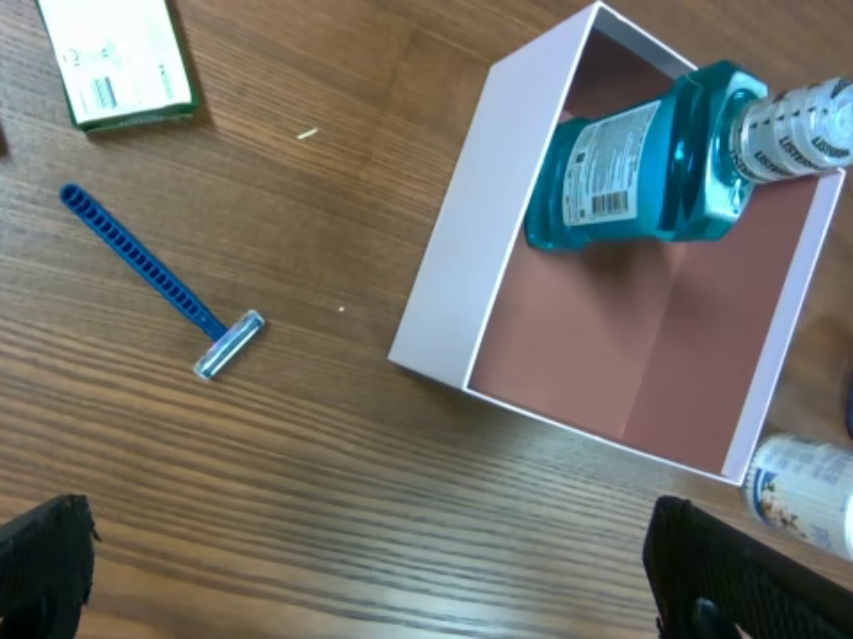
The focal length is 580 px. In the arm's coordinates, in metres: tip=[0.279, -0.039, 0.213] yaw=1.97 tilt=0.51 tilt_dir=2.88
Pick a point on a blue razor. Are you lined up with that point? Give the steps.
Blue razor: pixel (231, 338)
Where the gripper would land: (234, 357)
Offset right in the image ~ -0.002 m
Offset up in the image ~ 0.012 m
Image right, in the arm's axes = (cos(yaw), sin(yaw)) = (cos(1.97), sin(1.97)) = (-0.389, 0.921)
Image up, in the arm's axes = (-sin(yaw), cos(yaw)) = (-0.921, -0.389)
Move = offset right * image right + offset up * image up = -0.002 * (-0.389, 0.921) + 0.012 * (-0.921, -0.389) = (-0.010, -0.007) m
Target = tip + move = (0.279, -0.039) + (-0.010, -0.007) = (0.269, -0.046) m
Distance to move = sqrt((-0.010)**2 + (-0.007)**2) = 0.012 m
Lined up (within 0.02 m)? 0.012 < 0.02, so yes
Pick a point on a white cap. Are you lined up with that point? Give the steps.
White cap: pixel (804, 130)
Where the gripper would land: (234, 357)
Offset right in the image ~ 0.184 m
Offset up in the image ~ 0.097 m
Image right, in the arm's axes = (cos(yaw), sin(yaw)) = (cos(1.97), sin(1.97)) = (-0.389, 0.921)
Image up, in the arm's axes = (-sin(yaw), cos(yaw)) = (-0.921, -0.389)
Move = offset right * image right + offset up * image up = 0.184 * (-0.389, 0.921) + 0.097 * (-0.921, -0.389) = (-0.161, 0.132) m
Target = tip + move = (0.279, -0.039) + (-0.161, 0.132) = (0.118, 0.093) m
Distance to move = sqrt((-0.161)**2 + 0.132**2) = 0.208 m
Lined up (within 0.02 m)? 0.208 >= 0.02, so no
